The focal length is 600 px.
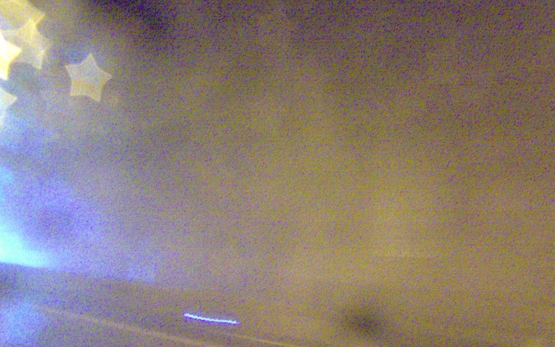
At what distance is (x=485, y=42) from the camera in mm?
6128

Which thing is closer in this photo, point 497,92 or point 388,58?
point 497,92

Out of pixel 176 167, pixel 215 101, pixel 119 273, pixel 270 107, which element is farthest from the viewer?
pixel 119 273

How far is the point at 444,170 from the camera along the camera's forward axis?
642 centimetres

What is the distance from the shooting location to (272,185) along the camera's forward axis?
26.3 feet

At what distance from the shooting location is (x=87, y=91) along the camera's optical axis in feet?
35.2

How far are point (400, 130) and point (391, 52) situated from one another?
33.5 inches

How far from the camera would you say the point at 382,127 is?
6909 millimetres

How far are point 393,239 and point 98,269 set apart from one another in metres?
5.79

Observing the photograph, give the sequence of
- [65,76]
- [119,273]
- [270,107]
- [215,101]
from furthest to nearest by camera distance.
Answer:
[65,76]
[119,273]
[215,101]
[270,107]

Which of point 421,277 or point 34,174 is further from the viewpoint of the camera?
point 34,174

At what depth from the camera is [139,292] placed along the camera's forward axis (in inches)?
373

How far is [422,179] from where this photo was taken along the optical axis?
6.61m

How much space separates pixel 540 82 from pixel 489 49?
593mm

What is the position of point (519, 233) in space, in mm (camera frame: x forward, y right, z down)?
(5857, 2339, 563)

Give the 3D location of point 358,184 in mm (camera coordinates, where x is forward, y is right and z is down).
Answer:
(7150, 951, 131)

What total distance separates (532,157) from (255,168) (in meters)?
3.65

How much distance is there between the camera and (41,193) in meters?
11.9

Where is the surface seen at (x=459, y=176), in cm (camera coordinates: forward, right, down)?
(633, 190, 3)

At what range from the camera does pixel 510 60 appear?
19.5 feet

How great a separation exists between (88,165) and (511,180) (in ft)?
25.1

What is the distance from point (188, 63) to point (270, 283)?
3.42m

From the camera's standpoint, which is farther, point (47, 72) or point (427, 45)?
point (47, 72)
